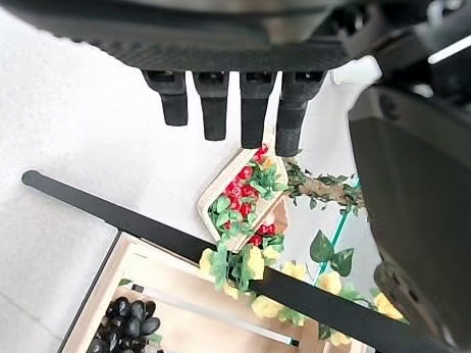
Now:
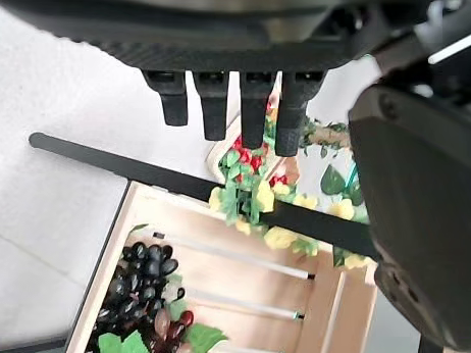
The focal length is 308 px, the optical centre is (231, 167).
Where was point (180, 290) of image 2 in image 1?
[160, 352]
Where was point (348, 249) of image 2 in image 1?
[334, 328]
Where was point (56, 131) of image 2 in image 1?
[51, 170]
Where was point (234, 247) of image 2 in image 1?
[219, 307]
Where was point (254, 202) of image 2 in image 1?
[244, 268]
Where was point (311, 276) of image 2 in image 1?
[295, 343]
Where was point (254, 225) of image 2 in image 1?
[242, 291]
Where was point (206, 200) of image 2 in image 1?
[196, 261]
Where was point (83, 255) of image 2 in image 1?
[59, 299]
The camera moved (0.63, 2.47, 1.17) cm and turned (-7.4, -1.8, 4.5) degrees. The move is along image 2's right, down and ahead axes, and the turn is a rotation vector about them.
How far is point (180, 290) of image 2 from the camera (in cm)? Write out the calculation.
Match in image 1: (160, 352)
Lens distortion: small
Without the rotation = (160, 352) rotated by (7.4, 1.8, -4.5) degrees = (187, 305)
Disparity in y = 305 - 290 = 15 px
Pixels from centre = 305 - 167 = 138 px
Depth = (focal length * move down - pixels from centre * move ahead) / disparity = (308 * 2.47 - 138 * 1.17) / 15 = (760.76 - 161.46) / 15 = 599.3 / 15 = 40.0 cm
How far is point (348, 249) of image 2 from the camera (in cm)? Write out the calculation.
Match in image 1: (334, 328)
Lens distortion: small
Without the rotation = (334, 328) rotated by (7.4, 1.8, -4.5) degrees = (349, 273)
Disparity in y = 273 - 249 = 24 px
Pixels from centre = 273 - 167 = 106 px
Depth = (focal length * move down - pixels from centre * move ahead) / disparity = (308 * 2.47 - 106 * 1.17) / 24 = (760.76 - 124.02) / 24 = 636.74 / 24 = 26.5 cm
